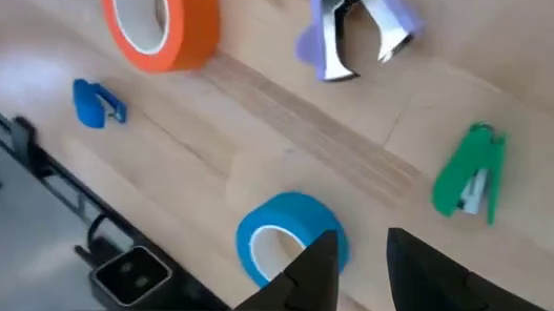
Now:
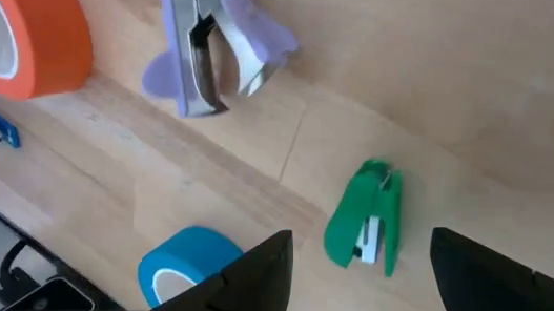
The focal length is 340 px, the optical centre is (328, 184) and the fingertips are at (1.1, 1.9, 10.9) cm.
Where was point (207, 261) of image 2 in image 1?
[307, 217]
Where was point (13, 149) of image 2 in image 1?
[119, 125]
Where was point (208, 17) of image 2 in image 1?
out of view
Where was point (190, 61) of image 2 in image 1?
[332, 34]
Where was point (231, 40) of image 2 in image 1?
[374, 15]
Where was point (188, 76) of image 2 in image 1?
[329, 46]
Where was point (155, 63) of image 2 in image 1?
[304, 34]
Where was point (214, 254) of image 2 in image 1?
[312, 213]
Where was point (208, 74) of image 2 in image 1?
[341, 47]
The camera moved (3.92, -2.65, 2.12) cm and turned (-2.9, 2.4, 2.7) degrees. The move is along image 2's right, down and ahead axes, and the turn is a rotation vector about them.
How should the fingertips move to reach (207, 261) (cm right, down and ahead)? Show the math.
Match in image 1: (307, 217)
Lens distortion: small
With the camera's turn undone = (307, 217) rotated by (2.9, -2.4, -2.7) degrees = (294, 201)
Shift in x = 294 - 207 = 87 px
Pixels from centre = 294 - 328 = -34 px
Depth = (focal length * move right - pixels from centre * move ahead) / shift = (340 * 3.92 - (-34) * 2.12) / 87 = (1332.8 - (-72.08)) / 87 = 1404.88 / 87 = 16.1 cm
Right of the camera = (x - centre x) * depth / focal length = (207 - 328) * 16.1 / 340 = -5.7 cm
Down from the camera = (y - centre y) * depth / focal length = (261 - 184) * 16.1 / 340 = 3.6 cm
Offset = (right, down, depth) - fingertips = (-5.7, 3.6, 16.1) - (1.1, 1.9, 10.9) = (-6.8, 1.7, 5.2) cm
Is that point where the fingertips would close? no
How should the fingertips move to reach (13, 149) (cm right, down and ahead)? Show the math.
Match in image 1: (119, 125)
Lens distortion: small
With the camera's turn undone = (119, 125) rotated by (2.9, -2.4, -2.7) degrees = (94, 116)
Shift in x = 94 - 13 = 81 px
Pixels from centre = 94 - 328 = -234 px
Depth = (focal length * move right - pixels from centre * move ahead) / shift = (340 * 3.92 - (-234) * 2.12) / 81 = (1332.8 - (-496.08)) / 81 = 1828.88 / 81 = 22.6 cm
Right of the camera: about -21.2 cm
Down from the camera: about -2.3 cm
Offset = (right, down, depth) - fingertips = (-21.2, -2.3, 22.6) - (1.1, 1.9, 10.9) = (-22.3, -4.2, 11.7) cm
Is that point where the fingertips would close? no
